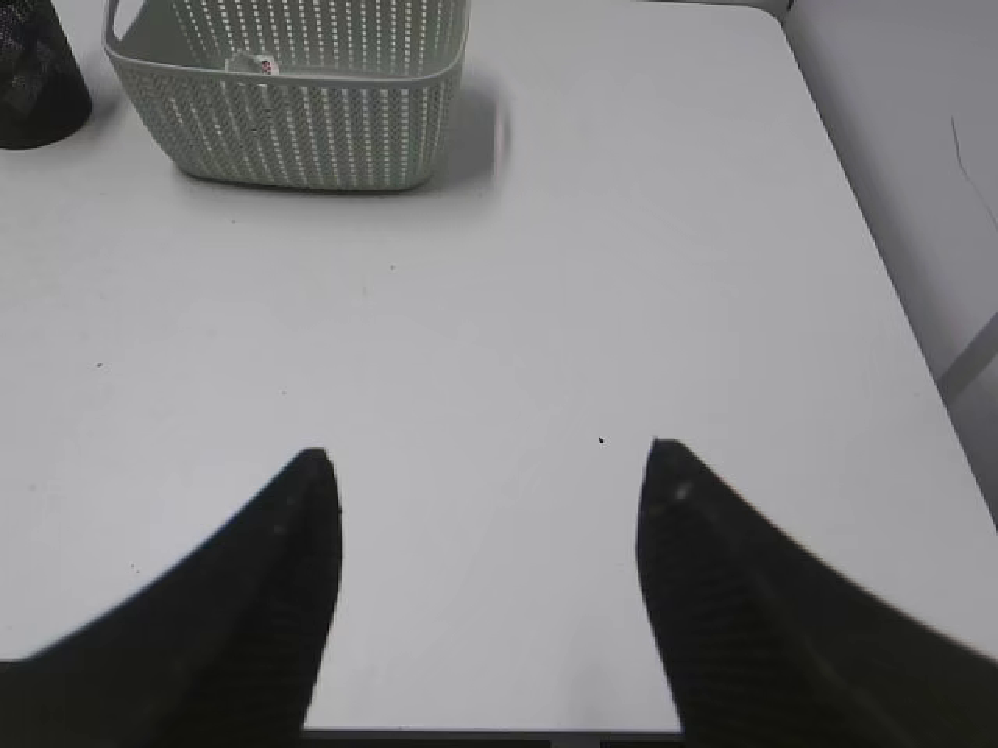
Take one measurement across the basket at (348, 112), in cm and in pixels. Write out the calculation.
Real span ≈ 18.5 cm
Edge pixels: (128, 95), (454, 95)
Span in the image = 454 - 128 = 326 px
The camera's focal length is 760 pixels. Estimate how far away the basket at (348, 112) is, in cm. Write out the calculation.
Distance from the camera = focal length × real span / span in the image = 760 × 18.5 / 326 = 43.1 cm
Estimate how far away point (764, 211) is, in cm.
50.2
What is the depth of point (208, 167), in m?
0.476
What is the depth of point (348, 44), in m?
0.548
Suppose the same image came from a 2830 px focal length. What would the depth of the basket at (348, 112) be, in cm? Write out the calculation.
Distance from the camera = focal length × real span / span in the image = 2830 × 18.5 / 326 = 160.6 cm
